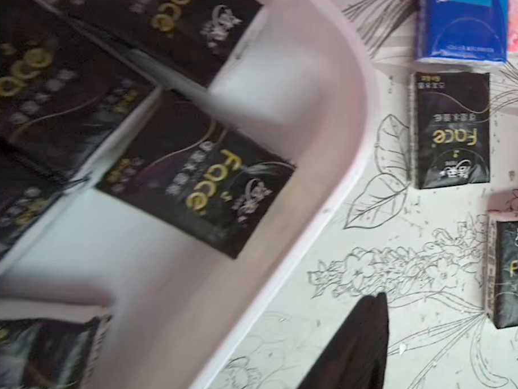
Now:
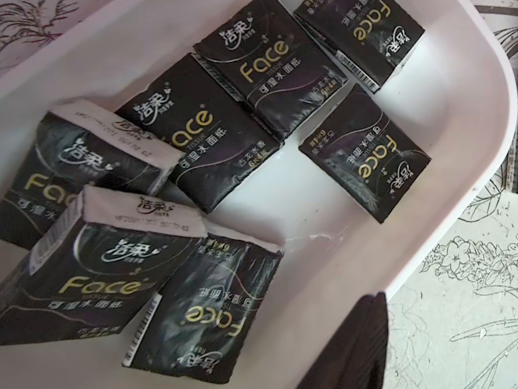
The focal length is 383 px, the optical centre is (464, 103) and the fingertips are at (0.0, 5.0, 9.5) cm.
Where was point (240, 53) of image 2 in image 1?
out of view
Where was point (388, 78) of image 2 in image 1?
[217, 75]
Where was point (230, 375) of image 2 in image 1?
out of view
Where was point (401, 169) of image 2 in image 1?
[252, 189]
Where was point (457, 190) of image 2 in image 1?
[312, 212]
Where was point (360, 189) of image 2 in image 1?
[196, 223]
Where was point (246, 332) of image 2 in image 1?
out of view
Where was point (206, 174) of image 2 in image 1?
out of view
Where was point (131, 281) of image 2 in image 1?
out of view
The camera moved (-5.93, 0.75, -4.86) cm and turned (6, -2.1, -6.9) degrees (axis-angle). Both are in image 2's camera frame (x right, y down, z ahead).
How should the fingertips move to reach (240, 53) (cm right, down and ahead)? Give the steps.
In image 1: out of view, so can't triangulate
Estimated depth ≈ 19.6 cm
Right of the camera ≈ -11.5 cm
Down from the camera ≈ -2.4 cm
Offset = (right, down, depth) - fingertips = (-11.5, -2.4, 19.6) - (0.0, 5.0, 9.5) = (-11.5, -7.4, 10.1) cm
Between the fingers? no
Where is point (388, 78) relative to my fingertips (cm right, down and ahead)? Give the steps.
In image 1: (217, 75)
Lens distortion: small
Corrected for the turn = (217, 75) rotated by (-6, 2.1, 6.9) degrees = (240, 87)
Shift in x = 240 - 388 = -148 px
Pixels from centre = 240 - 464 = -224 px
Depth = (focal length * move right - pixels from centre * move ahead) / shift = (383 * (-5.93) - (-224) * (-4.86)) / (-148) = (-2271.19 - 1088.64) / (-148) = -3359.83 / (-148) = 22.7 cm
Right of the camera = (x - centre x) * depth / focal length = (388 - 464) * 22.7 / 383 = -4.5 cm
Down from the camera = (y - centre y) * depth / focal length = (78 - 103) * 22.7 / 383 = -1.5 cm
Offset = (right, down, depth) - fingertips = (-4.5, -1.5, 22.7) - (0.0, 5.0, 9.5) = (-4.5, -6.5, 13.2) cm
Between the fingers? no
